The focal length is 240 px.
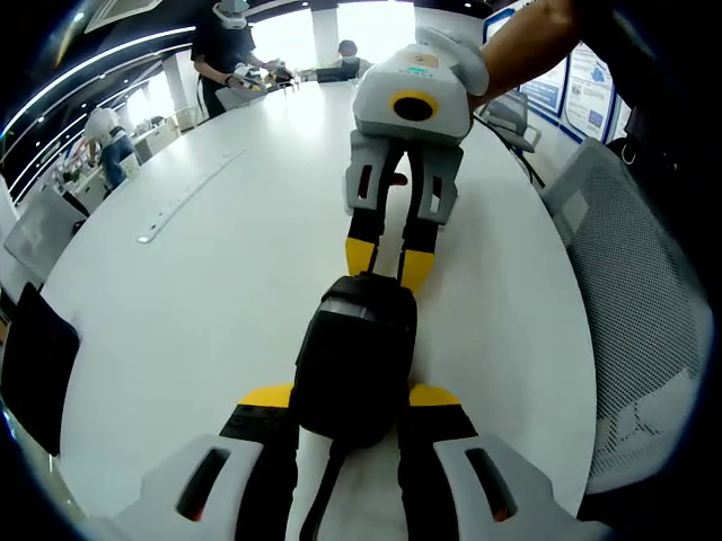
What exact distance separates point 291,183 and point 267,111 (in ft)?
2.193

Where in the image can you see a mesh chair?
(643, 293)

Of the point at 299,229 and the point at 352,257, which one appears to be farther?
the point at 299,229

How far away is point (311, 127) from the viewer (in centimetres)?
48.7

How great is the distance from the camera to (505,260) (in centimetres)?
21.5

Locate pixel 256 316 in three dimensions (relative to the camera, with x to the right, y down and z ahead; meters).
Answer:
(-0.084, 0.035, 0.185)

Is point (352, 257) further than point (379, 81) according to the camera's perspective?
Yes

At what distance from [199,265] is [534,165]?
9.812ft

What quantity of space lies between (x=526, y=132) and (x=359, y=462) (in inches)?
123.23

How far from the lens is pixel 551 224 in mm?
255

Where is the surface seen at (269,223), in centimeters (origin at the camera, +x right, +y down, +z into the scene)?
(-10.2, -5.9, 26.0)

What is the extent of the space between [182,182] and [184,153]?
265 mm

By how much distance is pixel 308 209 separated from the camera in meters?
0.272

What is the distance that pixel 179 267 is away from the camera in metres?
0.223

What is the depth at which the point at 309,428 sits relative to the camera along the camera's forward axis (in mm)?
86

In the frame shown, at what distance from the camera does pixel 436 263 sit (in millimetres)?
215

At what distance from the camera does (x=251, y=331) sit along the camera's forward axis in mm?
176

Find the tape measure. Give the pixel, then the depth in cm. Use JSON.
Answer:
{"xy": [354, 349], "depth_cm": 8.4}

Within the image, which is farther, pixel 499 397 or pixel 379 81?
pixel 499 397
